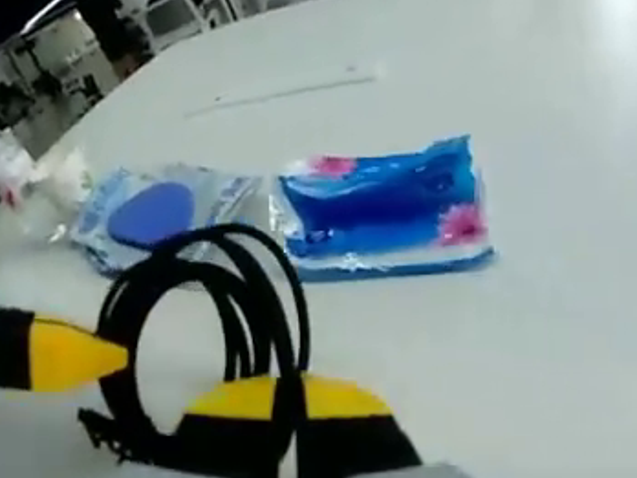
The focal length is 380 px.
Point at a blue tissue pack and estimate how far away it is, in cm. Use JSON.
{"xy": [372, 215], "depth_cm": 24.3}
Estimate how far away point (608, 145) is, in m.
0.21
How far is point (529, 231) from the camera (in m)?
0.20
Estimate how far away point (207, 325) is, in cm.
23.5
